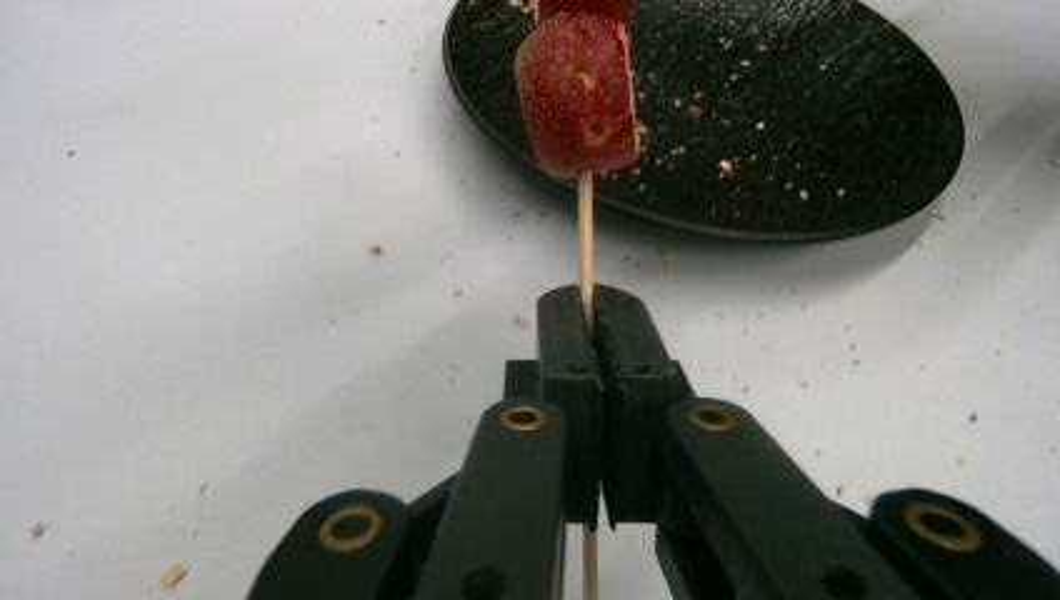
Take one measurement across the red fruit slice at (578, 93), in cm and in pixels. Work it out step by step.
Actual size ≈ 1.7 cm
Opposite edges: (521, 100), (630, 87)
Size in the image = √((630 - 521)² + (100 - 87)²) = 110 px
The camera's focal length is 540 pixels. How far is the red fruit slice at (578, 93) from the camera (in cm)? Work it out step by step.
Depth = focal length · actual size / size in the image = 540 · 1.7 / 110 = 8.3 cm
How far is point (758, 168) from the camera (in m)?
0.201
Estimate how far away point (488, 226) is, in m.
0.189
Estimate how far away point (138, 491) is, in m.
0.131
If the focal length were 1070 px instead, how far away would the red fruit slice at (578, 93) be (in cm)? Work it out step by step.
Depth = focal length · actual size / size in the image = 1070 · 1.7 / 110 = 16.5 cm
